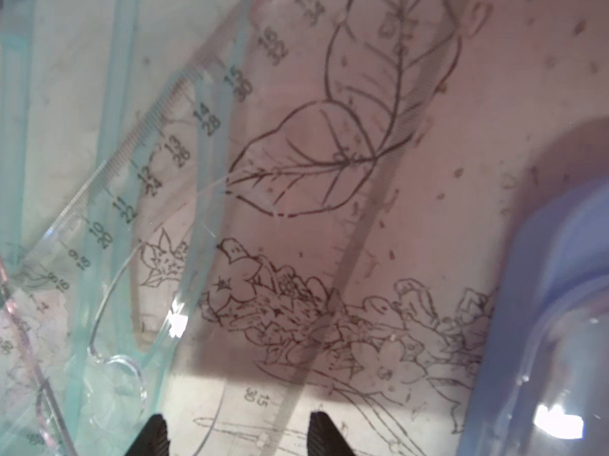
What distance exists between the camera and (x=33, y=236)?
90 millimetres

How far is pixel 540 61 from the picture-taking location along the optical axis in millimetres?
88

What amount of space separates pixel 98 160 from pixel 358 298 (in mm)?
83

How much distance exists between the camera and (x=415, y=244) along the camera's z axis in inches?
3.80

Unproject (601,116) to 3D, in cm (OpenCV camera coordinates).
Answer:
(6.4, -2.3, 9.1)

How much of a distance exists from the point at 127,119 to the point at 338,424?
0.353ft

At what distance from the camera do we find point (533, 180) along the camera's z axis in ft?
0.308

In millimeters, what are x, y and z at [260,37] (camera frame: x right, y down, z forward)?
(-11, -43, 82)

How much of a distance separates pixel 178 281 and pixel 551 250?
92mm

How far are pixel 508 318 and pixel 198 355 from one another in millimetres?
86

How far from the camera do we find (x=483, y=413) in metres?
0.100

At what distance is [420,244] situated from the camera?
97 mm

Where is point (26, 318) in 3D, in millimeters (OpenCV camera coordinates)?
(-95, 29, 97)

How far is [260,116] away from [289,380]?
0.244 ft

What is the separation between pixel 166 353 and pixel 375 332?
66 millimetres

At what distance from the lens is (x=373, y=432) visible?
0.363 ft

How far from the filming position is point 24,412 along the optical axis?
4.15 inches

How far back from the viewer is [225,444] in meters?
0.111
